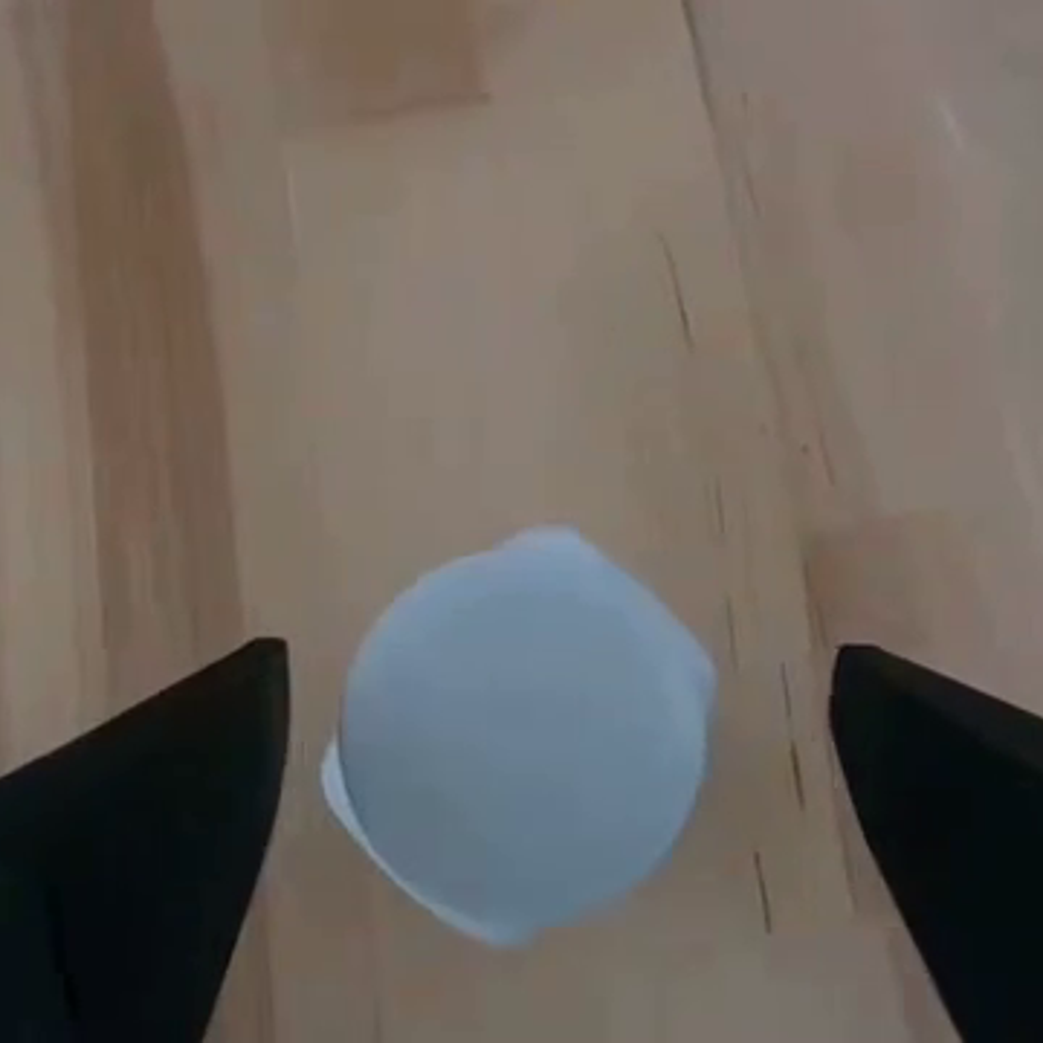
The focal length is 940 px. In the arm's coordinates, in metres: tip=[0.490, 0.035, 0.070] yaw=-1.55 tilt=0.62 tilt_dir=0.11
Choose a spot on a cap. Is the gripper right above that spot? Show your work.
Cap: at (522, 734)
Where the gripper would land: (580, 692)
Error right in the picture ≈ -0.007 m
Error up in the picture ≈ -0.005 m
Picture right, in the arm's axes = (cos(yaw), sin(yaw)) = (cos(-1.55), sin(-1.55)) = (0.021, -1.000)
Picture up, in the arm's axes = (-sin(yaw), cos(yaw)) = (1.000, 0.021)
Move = error right × picture right + error up × picture up = -0.007 × (0.021, -1.000) + (-0.005) × (1.000, 0.021) = (-0.005, 0.007) m
New position = tip + move = (0.490, 0.035) + (-0.005, 0.007) = (0.485, 0.042) m
Distance to move = √((-0.005)² + 0.007²) = 0.009 m
Lined up (within 0.02 m)? 0.009 < 0.02, so yes
